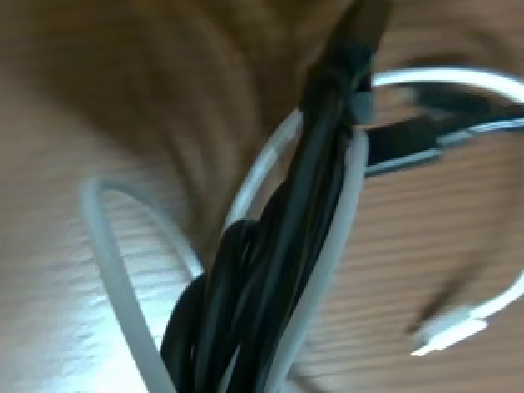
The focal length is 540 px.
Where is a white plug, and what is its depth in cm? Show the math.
Pixel: (456, 325)
Edge pixels: (417, 342), (477, 316)
Size in pixels = √((477 − 417)² + (342 − 316)²) = 65 px
Real size ≈ 2.2 cm
Depth = focal length × real size ÷ size in pixels = 540 × 2.2 ÷ 65 = 18.3 cm
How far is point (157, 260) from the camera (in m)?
0.17
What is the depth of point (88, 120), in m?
0.15
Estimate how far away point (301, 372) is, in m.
0.19
